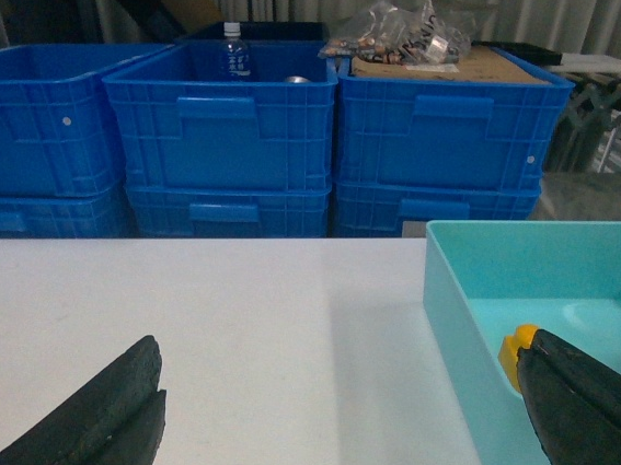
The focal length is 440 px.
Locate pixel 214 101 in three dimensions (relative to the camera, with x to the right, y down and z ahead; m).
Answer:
(-0.125, -0.171, 0.578)

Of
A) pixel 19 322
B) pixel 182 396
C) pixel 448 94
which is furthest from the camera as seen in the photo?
pixel 448 94

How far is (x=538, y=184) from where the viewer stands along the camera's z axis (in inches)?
26.43

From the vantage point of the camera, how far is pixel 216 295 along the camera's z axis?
1.709 ft

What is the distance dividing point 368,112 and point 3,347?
52.6 cm

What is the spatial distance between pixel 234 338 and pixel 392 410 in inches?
6.85

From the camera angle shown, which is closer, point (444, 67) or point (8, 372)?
point (8, 372)

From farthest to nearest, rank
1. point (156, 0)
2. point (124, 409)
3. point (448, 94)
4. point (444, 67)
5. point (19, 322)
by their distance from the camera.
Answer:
1. point (156, 0)
2. point (444, 67)
3. point (448, 94)
4. point (19, 322)
5. point (124, 409)

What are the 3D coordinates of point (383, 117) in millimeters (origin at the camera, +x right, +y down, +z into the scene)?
(105, -164, 637)

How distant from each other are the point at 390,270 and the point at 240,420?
0.920 feet

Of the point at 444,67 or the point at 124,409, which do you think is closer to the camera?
the point at 124,409

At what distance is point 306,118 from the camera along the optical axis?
0.605 meters

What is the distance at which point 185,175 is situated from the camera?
25.61 inches

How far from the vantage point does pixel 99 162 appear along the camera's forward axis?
0.615 meters

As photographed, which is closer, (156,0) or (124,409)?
(124,409)

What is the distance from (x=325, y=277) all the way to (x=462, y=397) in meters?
0.229

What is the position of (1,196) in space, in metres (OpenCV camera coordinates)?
(-0.441, -0.052, 0.628)

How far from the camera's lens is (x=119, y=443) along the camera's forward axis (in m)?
0.079

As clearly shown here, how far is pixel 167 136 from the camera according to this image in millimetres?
620

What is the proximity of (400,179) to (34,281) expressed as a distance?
51.9 centimetres

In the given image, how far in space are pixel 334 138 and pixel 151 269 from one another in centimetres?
33.4

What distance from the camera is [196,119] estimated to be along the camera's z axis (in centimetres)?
60.6

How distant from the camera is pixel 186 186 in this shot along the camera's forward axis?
66.0 centimetres
